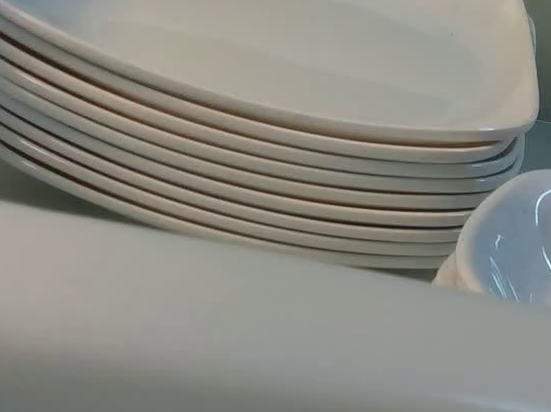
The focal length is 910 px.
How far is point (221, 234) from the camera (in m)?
0.381
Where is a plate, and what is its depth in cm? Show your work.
Location: (345, 49)
Opposite edges: (54, 44), (533, 57)
Span in the image = √((533 - 54)² + (57 - 44)²) = 479 px
Physical span ≈ 22.1 cm
Depth = focal length × physical span / span in the image = 910 × 22.1 / 479 = 42.0 cm
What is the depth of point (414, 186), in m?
0.365
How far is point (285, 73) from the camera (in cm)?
41.9
